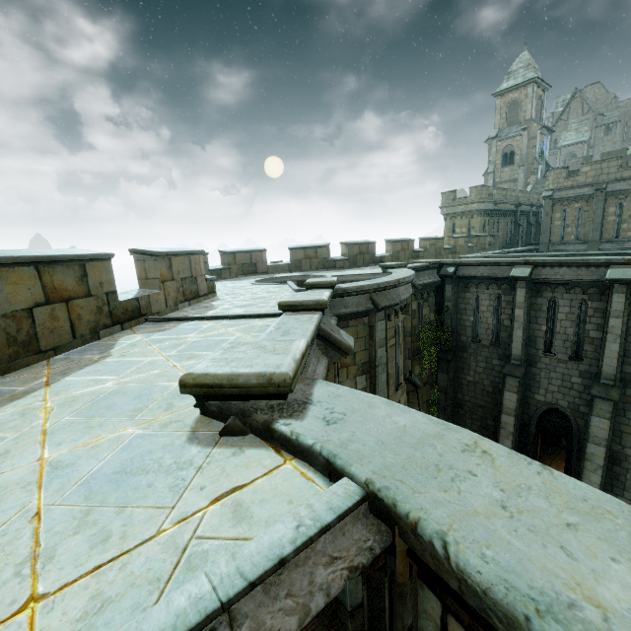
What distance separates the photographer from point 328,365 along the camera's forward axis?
19.7 ft

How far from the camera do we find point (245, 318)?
6375 millimetres

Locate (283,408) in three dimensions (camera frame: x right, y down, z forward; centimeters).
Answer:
(-24, 71, 240)

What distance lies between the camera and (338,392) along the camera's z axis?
2.60m

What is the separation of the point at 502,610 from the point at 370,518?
0.64 metres

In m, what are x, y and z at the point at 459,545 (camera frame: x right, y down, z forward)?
(0.57, 0.90, 1.24)

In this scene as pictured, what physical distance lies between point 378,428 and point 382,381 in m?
8.89

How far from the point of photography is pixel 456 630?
4.68ft

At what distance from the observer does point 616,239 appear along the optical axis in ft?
74.6

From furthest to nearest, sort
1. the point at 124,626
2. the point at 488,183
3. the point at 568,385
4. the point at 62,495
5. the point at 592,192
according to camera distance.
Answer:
the point at 488,183 > the point at 592,192 > the point at 568,385 > the point at 62,495 > the point at 124,626

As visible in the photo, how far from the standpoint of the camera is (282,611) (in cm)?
124

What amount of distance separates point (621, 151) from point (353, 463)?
175ft

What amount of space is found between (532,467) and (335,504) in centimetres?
103

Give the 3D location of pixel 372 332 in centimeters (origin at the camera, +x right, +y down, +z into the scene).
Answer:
(184, 56, 1023)

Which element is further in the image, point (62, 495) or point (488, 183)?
point (488, 183)

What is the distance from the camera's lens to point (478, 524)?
1.33 m

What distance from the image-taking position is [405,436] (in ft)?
6.42

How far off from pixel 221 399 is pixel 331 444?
3.61ft

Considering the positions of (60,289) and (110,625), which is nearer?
(110,625)

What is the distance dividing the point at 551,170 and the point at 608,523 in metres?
31.8

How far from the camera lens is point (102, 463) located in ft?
6.89

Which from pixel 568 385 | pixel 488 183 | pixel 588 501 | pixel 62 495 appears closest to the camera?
pixel 588 501

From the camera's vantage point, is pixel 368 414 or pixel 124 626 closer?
pixel 124 626
